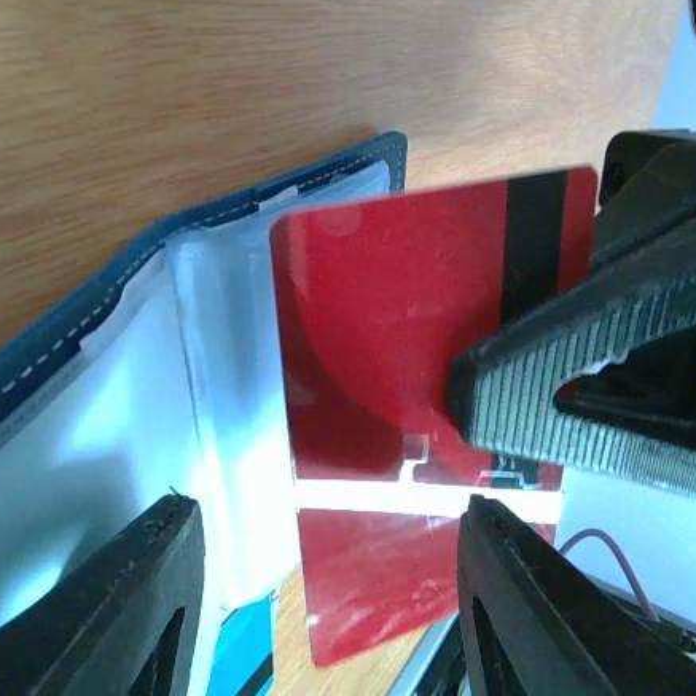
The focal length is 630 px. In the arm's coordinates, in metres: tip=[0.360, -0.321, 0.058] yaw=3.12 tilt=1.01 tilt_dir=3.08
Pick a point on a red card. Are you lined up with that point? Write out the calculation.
Red card: pixel (395, 328)
Spot straight below the gripper: (309, 519)
Error right in the image ≈ 0.014 m
Error up in the image ≈ 0.029 m
Image right, in the arm's axes = (cos(yaw), sin(yaw)) = (cos(3.12), sin(3.12)) = (-1.000, 0.022)
Image up, in the arm's axes = (-sin(yaw), cos(yaw)) = (-0.022, -1.000)
Move = error right * image right + error up * image up = 0.014 * (-1.000, 0.022) + 0.029 * (-0.022, -1.000) = (-0.015, -0.029) m
Target = tip + move = (0.360, -0.321) + (-0.015, -0.029) = (0.345, -0.350) m
Distance to move = sqrt((-0.015)^2 + (-0.029)^2) = 0.033 m
Lined up (within 0.02 m)? 0.033 >= 0.02, so no
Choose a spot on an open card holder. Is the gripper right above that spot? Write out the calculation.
Open card holder: pixel (61, 457)
Spot straight below the gripper: (309, 519)
Error right in the image ≈ -0.017 m
Error up in the image ≈ 0.009 m
Image right, in the arm's axes = (cos(yaw), sin(yaw)) = (cos(3.12), sin(3.12)) = (-1.000, 0.022)
Image up, in the arm's axes = (-sin(yaw), cos(yaw)) = (-0.022, -1.000)
Move = error right * image right + error up * image up = -0.017 * (-1.000, 0.022) + 0.009 * (-0.022, -1.000) = (0.017, -0.009) m
Target = tip + move = (0.360, -0.321) + (0.017, -0.009) = (0.377, -0.330) m
Distance to move = sqrt(0.017^2 + (-0.009)^2) = 0.019 m
Lined up (within 0.02 m)? 0.019 < 0.02, so yes
